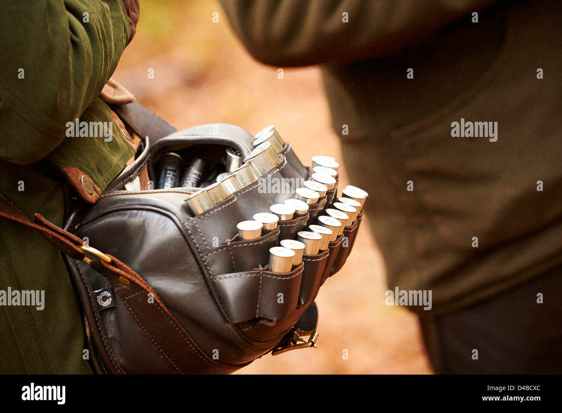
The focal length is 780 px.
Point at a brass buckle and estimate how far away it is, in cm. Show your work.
Position in the image: (296, 341)
Edges: (271, 351), (317, 334)
Size in pixels = √((317 - 271)² + (351 - 334)²) = 49 px
Physical size ≈ 4.2 cm
Depth = focal length · physical size / size in pixels = 780 · 4.2 / 49 = 66.9 cm
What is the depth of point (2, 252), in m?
0.56
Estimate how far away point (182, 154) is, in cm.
71.1
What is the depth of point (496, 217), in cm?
72.5
